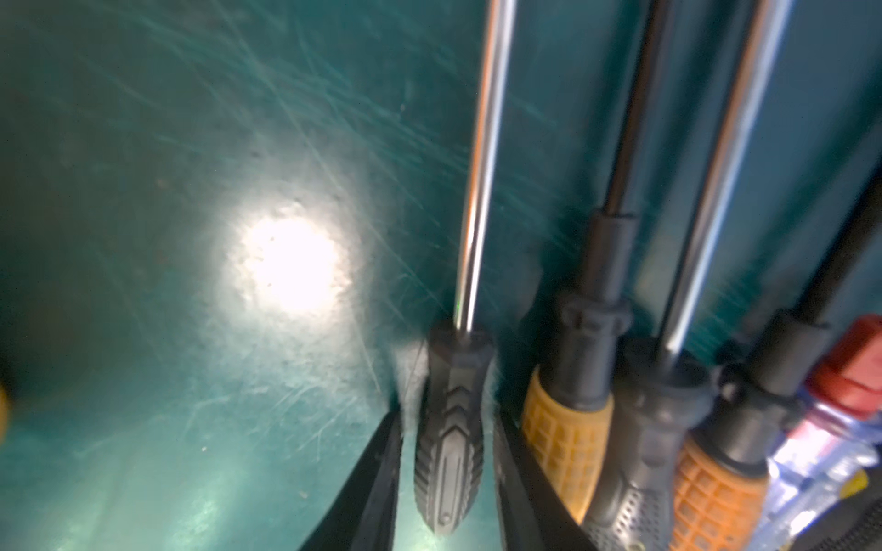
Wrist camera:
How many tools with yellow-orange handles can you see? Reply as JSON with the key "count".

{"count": 2}

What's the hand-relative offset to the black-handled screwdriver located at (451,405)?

Right 0.3 cm; up 2.7 cm; back 0.9 cm

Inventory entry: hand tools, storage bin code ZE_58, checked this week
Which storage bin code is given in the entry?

ZE_58

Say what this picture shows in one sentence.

Several screwdriver-like tools with long shafts lie side by side on a scratched green surface, with dark gripper fingers around the handle of one of them.

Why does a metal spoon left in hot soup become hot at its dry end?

Metal conducts heat well, so heat travels along the spoon from the soup to the other end.

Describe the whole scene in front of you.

A scratched, dark green surface reflects a bright spot of light on the left. Your gripper's dark fingers are on either side of a black-and-grey handle with a shiny metal shaft, and more long-shafted tools with yellow-orange and dark handles lie to its right. A clear object with a red part is at the right edge, and a blurry bit of yellow shows at the left edge.

